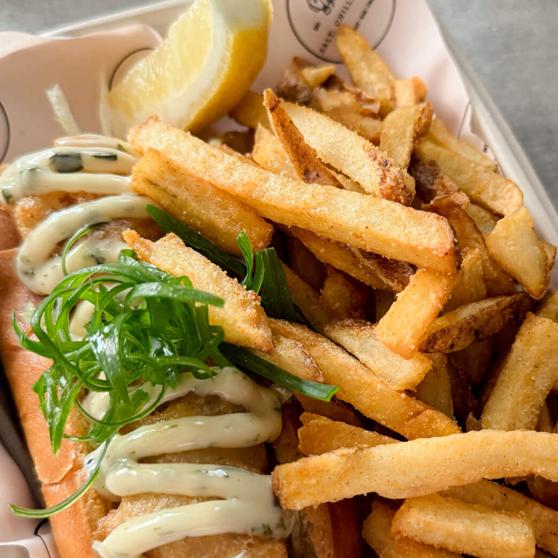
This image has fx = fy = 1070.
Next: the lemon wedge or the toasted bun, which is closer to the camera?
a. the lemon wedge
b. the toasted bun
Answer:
b
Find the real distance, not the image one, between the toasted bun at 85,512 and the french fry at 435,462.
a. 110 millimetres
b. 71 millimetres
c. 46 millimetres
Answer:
a
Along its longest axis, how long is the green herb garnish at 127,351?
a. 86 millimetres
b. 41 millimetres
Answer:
a
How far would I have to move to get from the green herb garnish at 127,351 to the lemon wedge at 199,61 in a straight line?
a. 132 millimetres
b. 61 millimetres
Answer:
a
